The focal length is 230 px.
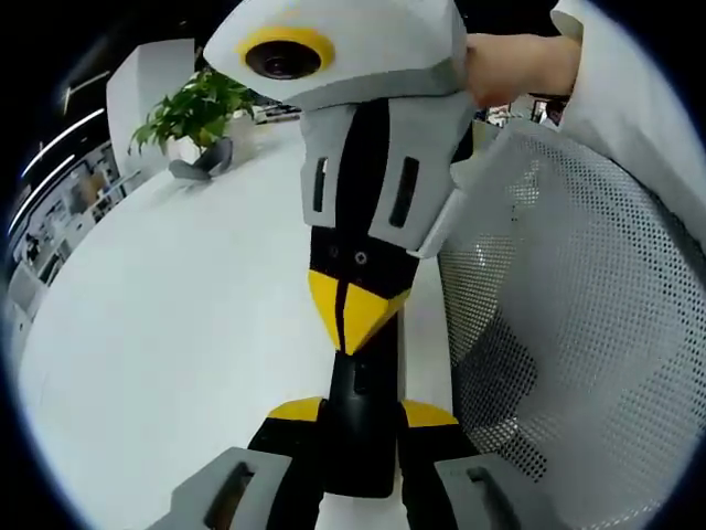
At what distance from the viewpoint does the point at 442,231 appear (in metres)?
0.08

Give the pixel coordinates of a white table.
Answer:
(164,331)

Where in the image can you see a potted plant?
(193, 110)

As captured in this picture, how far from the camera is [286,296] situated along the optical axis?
183 millimetres

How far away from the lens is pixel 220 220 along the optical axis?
0.28 m

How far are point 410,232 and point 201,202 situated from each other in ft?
1.38

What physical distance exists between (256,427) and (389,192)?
146mm

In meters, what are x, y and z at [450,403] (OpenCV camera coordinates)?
(0.052, 0.073, 0.125)

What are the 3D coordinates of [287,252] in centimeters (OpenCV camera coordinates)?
(-7.9, -3.2, 22.3)

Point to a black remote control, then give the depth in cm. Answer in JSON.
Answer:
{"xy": [363, 442], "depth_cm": 9.3}

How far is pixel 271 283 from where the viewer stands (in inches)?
7.61

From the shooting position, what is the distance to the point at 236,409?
117 mm

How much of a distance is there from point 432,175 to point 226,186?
44.9cm

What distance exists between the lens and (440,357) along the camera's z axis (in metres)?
0.15

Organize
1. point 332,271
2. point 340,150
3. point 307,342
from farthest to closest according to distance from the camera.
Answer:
point 307,342 > point 332,271 > point 340,150

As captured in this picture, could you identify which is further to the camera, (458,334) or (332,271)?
(458,334)

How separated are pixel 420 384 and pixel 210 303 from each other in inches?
7.30

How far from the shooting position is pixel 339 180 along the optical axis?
0.321 feet

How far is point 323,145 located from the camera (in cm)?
9.4

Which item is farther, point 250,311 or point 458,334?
point 458,334
